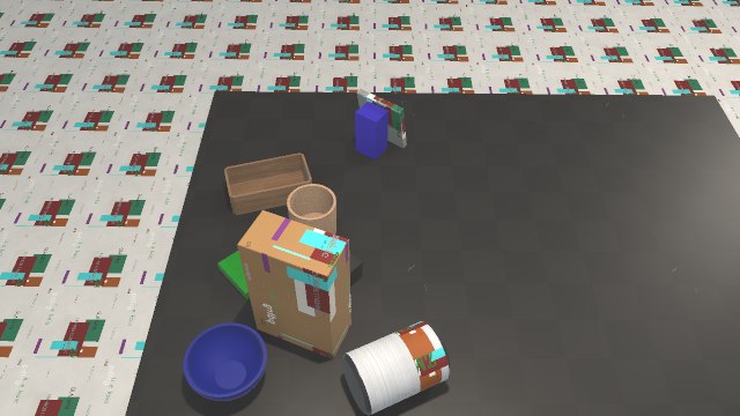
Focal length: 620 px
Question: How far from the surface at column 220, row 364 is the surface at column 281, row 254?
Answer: 0.197 m

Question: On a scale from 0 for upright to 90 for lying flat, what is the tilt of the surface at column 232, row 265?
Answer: 90 degrees

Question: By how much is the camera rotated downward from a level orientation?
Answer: 48 degrees

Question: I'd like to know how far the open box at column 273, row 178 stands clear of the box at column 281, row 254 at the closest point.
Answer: 0.162 m

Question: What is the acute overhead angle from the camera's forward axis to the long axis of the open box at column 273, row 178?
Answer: 73 degrees

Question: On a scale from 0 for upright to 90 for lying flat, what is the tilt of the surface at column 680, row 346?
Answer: 90 degrees

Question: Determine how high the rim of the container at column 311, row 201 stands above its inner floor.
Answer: 0.057 m

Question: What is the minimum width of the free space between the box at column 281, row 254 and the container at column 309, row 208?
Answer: 0.090 m

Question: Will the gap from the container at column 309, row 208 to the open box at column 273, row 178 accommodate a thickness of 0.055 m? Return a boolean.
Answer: False

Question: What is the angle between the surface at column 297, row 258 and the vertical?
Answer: 89 degrees

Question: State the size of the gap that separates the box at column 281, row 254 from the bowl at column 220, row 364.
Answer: 0.021 m

